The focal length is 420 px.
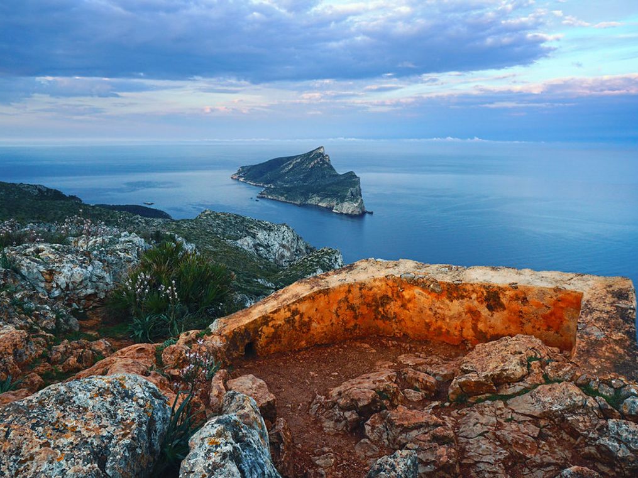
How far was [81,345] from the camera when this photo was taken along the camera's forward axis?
5.20 metres

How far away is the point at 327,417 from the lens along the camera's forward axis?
14.3 feet

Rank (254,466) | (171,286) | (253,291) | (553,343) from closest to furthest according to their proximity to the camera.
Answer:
(254,466)
(553,343)
(171,286)
(253,291)

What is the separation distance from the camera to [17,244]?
1007 centimetres

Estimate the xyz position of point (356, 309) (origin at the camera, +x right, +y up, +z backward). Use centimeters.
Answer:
(58, -110, -659)

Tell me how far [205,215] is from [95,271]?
101 ft

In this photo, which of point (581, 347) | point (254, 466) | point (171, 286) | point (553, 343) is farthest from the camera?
point (171, 286)

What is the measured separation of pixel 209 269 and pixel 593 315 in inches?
247

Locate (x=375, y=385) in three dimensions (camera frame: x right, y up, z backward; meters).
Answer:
(0.61, -1.60, -4.61)

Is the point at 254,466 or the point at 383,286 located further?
the point at 383,286

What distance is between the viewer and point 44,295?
6.76m

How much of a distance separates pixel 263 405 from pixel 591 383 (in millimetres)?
3167

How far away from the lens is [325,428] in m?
4.21

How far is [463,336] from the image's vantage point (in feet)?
20.5

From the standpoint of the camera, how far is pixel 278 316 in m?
6.03

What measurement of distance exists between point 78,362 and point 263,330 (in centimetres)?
225

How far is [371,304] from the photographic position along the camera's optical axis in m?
6.62

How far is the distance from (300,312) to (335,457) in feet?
8.51

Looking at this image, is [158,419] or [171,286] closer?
[158,419]

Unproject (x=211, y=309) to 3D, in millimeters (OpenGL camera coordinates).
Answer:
(-1988, -1316, -7835)

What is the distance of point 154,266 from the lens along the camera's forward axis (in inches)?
309

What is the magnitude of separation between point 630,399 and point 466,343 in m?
2.52

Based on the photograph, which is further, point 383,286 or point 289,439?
point 383,286
